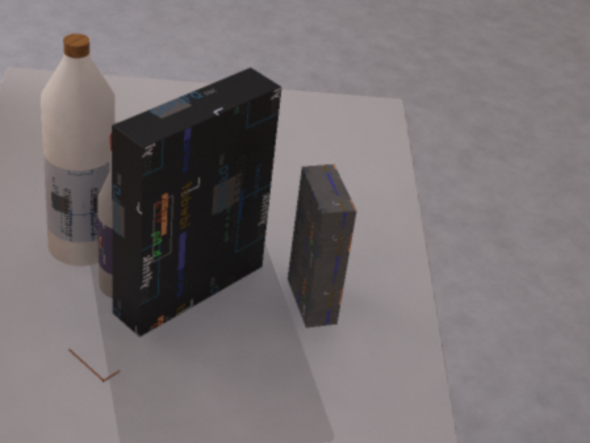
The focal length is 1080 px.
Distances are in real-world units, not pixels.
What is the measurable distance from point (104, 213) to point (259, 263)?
0.239 m

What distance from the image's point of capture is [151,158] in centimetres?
116.6

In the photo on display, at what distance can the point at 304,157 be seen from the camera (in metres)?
1.654

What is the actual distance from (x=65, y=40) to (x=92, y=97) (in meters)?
0.074

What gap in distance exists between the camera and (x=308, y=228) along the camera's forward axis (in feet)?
4.315

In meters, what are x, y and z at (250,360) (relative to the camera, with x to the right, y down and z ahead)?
(-0.054, 0.168, 1.314)

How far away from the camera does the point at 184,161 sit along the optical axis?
1.209m

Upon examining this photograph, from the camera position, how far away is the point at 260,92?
125.4cm

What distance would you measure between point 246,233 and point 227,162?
0.137 meters

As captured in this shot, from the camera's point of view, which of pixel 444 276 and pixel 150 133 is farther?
pixel 444 276

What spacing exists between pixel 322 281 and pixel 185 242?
0.173 metres

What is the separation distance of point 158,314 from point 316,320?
19.7cm

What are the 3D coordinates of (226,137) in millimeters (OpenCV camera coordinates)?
(-78, -97, 1243)

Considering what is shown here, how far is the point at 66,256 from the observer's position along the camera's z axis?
1406mm

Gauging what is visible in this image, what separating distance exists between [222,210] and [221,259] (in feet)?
0.265

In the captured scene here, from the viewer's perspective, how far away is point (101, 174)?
4.385 ft

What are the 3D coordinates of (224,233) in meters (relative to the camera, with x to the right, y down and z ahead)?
(-0.088, 0.015, 1.340)

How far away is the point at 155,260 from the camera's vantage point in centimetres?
126.7

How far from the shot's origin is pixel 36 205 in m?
1.500
